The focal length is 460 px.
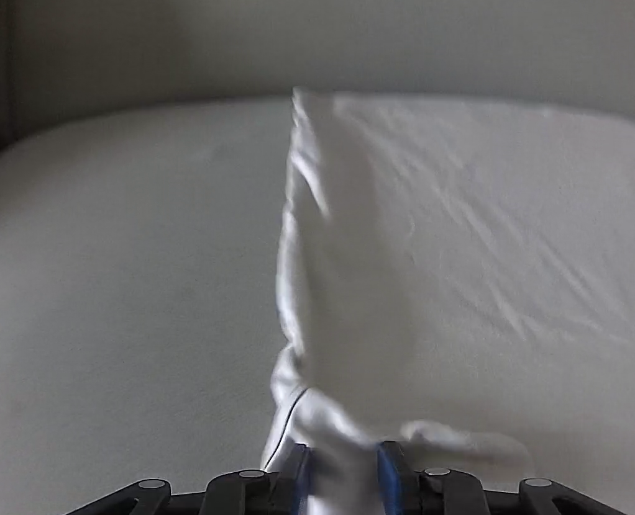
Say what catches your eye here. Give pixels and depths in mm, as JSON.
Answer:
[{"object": "pale grey sofa", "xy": [65, 279], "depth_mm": 278}]

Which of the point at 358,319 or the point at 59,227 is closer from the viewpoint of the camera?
the point at 358,319

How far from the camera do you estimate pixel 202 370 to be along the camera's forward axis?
21.5cm

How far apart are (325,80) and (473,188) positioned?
229 mm

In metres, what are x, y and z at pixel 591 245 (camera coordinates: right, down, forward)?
(0.174, -0.014, 0.263)

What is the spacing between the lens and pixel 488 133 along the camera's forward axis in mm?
369

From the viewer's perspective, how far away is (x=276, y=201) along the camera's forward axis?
0.312m

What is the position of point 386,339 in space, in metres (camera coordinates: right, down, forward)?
(0.033, 0.039, 0.219)

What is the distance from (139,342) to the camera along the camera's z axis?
23.2 cm

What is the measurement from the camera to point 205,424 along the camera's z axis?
0.193 metres

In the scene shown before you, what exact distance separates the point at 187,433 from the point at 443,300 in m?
0.144

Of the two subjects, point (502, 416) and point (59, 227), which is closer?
point (502, 416)

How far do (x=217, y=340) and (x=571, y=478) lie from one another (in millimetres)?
177

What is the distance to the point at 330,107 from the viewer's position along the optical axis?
41.6 cm

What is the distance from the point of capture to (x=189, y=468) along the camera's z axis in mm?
178

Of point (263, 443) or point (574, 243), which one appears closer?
point (263, 443)

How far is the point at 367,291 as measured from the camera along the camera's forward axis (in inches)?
9.62

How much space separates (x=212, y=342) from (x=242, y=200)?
0.121 meters
